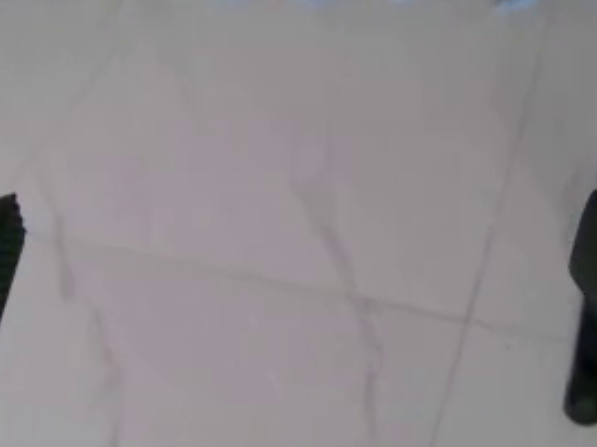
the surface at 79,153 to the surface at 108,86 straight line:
16 cm.
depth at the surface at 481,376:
88 cm.
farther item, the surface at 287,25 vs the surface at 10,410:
The surface at 287,25.
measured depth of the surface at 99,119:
127 cm.
